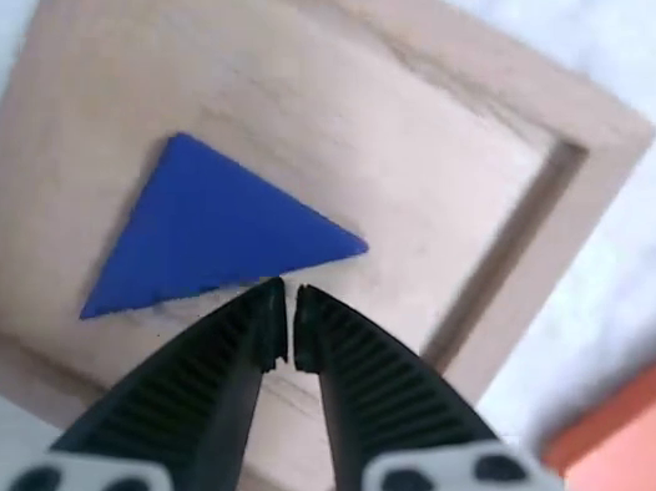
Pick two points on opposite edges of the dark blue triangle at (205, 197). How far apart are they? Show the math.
Actual size: about 3.4 cm
Opposite edges: (191, 135), (225, 285)
Size in the image = sqrt((225 - 191)^2 + (285 - 135)^2) = 154 px
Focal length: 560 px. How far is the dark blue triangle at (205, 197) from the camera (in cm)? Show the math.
Depth = focal length * actual size / size in the image = 560 * 3.4 / 154 = 12.4 cm
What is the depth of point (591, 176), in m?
0.118
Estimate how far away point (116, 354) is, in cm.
13.1
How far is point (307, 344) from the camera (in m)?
0.115
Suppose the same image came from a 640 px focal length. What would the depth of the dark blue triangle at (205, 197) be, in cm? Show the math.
Depth = focal length * actual size / size in the image = 640 * 3.4 / 154 = 14.1 cm
